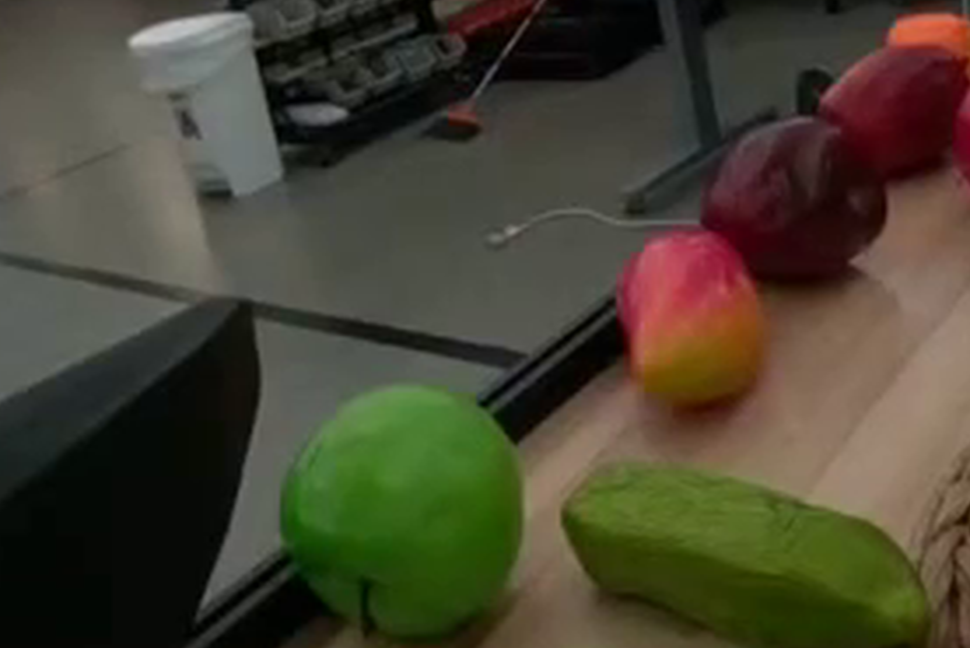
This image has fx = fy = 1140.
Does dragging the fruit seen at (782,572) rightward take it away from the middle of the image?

Yes.

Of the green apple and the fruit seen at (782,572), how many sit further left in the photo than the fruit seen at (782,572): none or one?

One.

